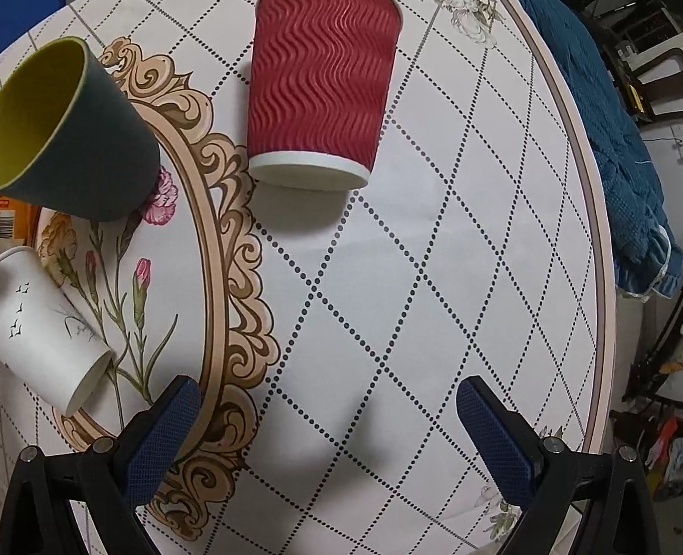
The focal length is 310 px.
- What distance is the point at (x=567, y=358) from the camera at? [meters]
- 0.22 meters.
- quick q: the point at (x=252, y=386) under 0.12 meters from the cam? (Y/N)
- N.
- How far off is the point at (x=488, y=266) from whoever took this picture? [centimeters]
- 20 centimeters.
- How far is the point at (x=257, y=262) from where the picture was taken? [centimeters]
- 17 centimeters.
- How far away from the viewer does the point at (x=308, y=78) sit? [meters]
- 0.11 meters.
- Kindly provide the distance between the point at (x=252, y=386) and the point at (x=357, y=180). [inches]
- 5 inches.
